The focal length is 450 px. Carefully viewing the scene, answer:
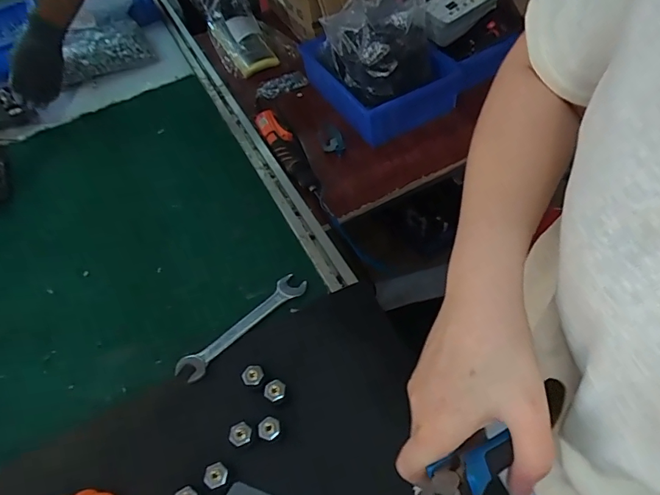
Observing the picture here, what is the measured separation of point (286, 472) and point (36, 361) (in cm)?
38.3

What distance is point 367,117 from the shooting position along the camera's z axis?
30.47 inches

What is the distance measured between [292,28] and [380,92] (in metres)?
0.506

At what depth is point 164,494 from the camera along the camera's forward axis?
0.501 m

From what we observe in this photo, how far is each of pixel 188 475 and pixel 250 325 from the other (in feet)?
0.592

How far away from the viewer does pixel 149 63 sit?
1.075 meters

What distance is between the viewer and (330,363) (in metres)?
0.529

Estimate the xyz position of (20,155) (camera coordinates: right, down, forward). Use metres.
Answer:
(-0.605, -0.181, 0.917)

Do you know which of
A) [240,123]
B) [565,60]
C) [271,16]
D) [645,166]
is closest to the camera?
[645,166]

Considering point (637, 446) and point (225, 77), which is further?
point (225, 77)

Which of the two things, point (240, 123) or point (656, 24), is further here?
point (240, 123)

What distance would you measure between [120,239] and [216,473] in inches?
17.08

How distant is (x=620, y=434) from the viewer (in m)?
0.216

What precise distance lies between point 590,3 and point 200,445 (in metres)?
0.537

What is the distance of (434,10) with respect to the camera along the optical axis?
0.837m

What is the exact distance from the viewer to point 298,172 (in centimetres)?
77.1

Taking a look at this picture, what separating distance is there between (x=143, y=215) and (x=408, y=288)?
2.112ft

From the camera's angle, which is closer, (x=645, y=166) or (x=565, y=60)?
(x=645, y=166)

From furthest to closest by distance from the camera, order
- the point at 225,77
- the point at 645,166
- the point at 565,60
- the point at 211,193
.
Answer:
the point at 225,77 → the point at 211,193 → the point at 565,60 → the point at 645,166

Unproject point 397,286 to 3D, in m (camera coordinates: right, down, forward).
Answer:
(0.170, 0.097, 1.122)

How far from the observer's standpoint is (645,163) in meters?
0.186

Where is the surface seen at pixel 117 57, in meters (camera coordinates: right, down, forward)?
(-0.485, -0.436, 1.060)

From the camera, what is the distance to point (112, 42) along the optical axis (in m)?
1.055
